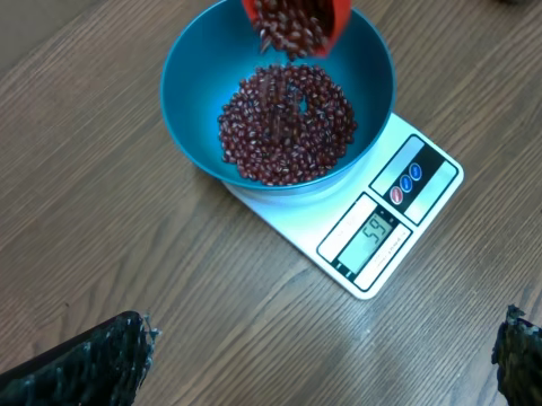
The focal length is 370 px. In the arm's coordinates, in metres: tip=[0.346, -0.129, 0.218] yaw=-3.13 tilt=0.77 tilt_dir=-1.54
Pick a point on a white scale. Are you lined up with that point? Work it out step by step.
White scale: at (353, 219)
Where the gripper would land if it went straight down: (330, 326)
Gap right in the picture ≈ 0.020 m
Gap up in the picture ≈ 0.087 m
Picture right, in the arm's axes = (cos(yaw), sin(yaw)) = (cos(-3.13), sin(-3.13)) = (-1.000, -0.012)
Picture up, in the arm's axes = (-sin(yaw), cos(yaw)) = (0.012, -1.000)
Move = gap right × picture right + gap up × picture up = 0.020 × (-1.000, -0.012) + 0.087 × (0.012, -1.000) = (-0.019, -0.087) m
Target = tip + move = (0.346, -0.129) + (-0.019, -0.087) = (0.327, -0.216) m
Distance to move = √((-0.019)² + (-0.087)²) = 0.089 m
Lined up (within 0.02 m)? 0.089 ≥ 0.02, so no
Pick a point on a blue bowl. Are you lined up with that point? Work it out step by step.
Blue bowl: at (216, 58)
Where the gripper would land if it went straight down: (330, 326)
Gap right in the picture ≈ -0.095 m
Gap up in the picture ≈ 0.210 m
Picture right, in the arm's axes = (cos(yaw), sin(yaw)) = (cos(-3.13), sin(-3.13)) = (-1.000, -0.012)
Picture up, in the arm's axes = (-sin(yaw), cos(yaw)) = (0.012, -1.000)
Move = gap right × picture right + gap up × picture up = -0.095 × (-1.000, -0.012) + 0.210 × (0.012, -1.000) = (0.098, -0.209) m
Target = tip + move = (0.346, -0.129) + (0.098, -0.209) = (0.444, -0.338) m
Distance to move = √(0.098² + (-0.209)²) = 0.231 m
Lined up (within 0.02 m)? 0.231 ≥ 0.02, so no
